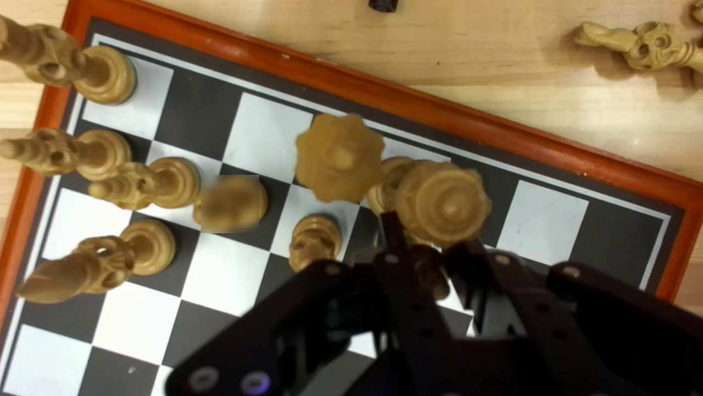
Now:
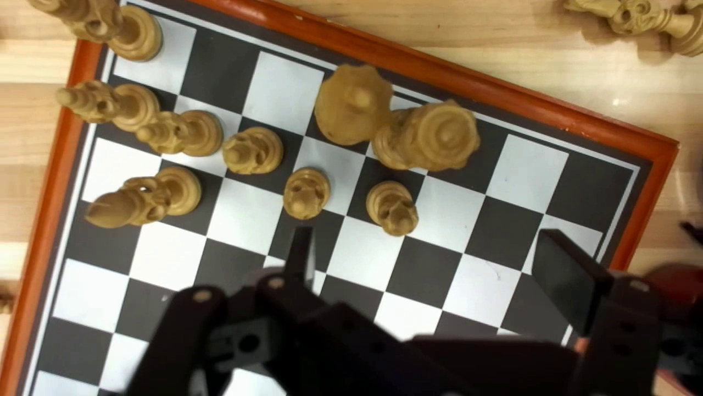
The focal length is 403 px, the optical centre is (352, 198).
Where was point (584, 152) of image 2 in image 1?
[605, 199]
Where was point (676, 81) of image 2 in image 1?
[701, 119]
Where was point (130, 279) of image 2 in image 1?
[93, 348]
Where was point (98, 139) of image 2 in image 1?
[62, 190]
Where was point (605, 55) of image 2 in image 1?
[621, 92]
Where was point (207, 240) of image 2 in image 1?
[182, 301]
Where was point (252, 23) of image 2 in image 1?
[235, 63]
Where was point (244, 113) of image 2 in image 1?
[224, 160]
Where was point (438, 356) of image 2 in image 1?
on the gripper
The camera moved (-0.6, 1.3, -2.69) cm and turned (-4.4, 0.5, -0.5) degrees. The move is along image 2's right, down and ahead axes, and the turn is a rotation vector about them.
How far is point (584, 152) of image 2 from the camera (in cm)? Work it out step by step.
Same point in image 1: (605, 199)
Lens distortion: small
With the camera's turn undone = (605, 199) rotated by (4.4, -0.5, 0.5) degrees = (601, 170)
Parallax in y = 170 - 152 = 18 px
Pixels from centre = 170 - 198 = -28 px
Depth = (focal length * move down - pixels from centre * move ahead) / parallax = (403 * 1.3 - (-28) * (-2.69)) / 18 = (523.9 - 75.32) / 18 = 448.58 / 18 = 24.9 cm
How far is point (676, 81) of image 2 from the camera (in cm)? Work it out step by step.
Same point in image 1: (701, 119)
Lens distortion: small
With the camera's turn undone = (701, 119) rotated by (4.4, -0.5, 0.5) degrees = (702, 90)
Parallax in x = 702 - 676 = 26 px
Pixels from centre = 702 - 352 = 350 px
Depth = (focal length * move right - pixels from centre * move ahead) / parallax = (403 * (-0.6) - 350 * (-2.69)) / 26 = (-241.8 - (-941.5)) / 26 = 699.7 / 26 = 26.9 cm
